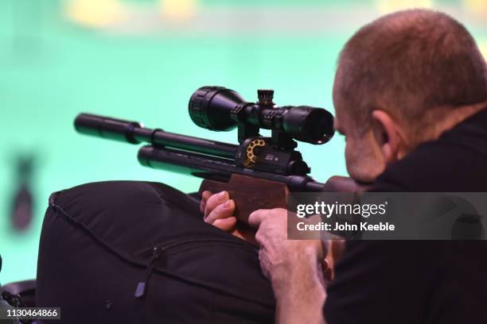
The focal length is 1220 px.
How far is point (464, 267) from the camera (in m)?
1.533
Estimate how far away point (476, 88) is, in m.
1.569
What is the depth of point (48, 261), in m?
1.877
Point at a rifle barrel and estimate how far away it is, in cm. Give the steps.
Position in the image: (149, 136)
Endpoints: (75, 121), (235, 152)
Size in pixels = sqrt((235 - 75)^2 + (152 - 121)^2) = 163 px
Physical size: about 28.5 cm
Depth = focal length * physical size / size in pixels = 1220 * 28.5 / 163 = 213.3 cm
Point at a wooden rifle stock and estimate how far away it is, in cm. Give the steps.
Position in the image: (270, 199)
Endpoints: (202, 182), (344, 242)
Size in pixels = sqrt((344 - 202)^2 + (242 - 182)^2) = 154 px
Physical size: about 23.6 cm
Depth = focal length * physical size / size in pixels = 1220 * 23.6 / 154 = 187.0 cm
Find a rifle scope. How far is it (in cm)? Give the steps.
Position in the image: (258, 113)
Endpoints: (189, 102), (333, 126)
Size in pixels = sqrt((333 - 189)^2 + (126 - 102)^2) = 146 px
Physical size: about 22.6 cm
Depth = focal length * physical size / size in pixels = 1220 * 22.6 / 146 = 188.8 cm
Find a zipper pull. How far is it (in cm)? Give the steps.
Position in the image: (148, 272)
Endpoints: (137, 297), (159, 247)
Size in pixels = sqrt((159 - 137)^2 + (297 - 247)^2) = 55 px
Physical size: about 7.7 cm
Depth = focal length * physical size / size in pixels = 1220 * 7.7 / 55 = 170.8 cm
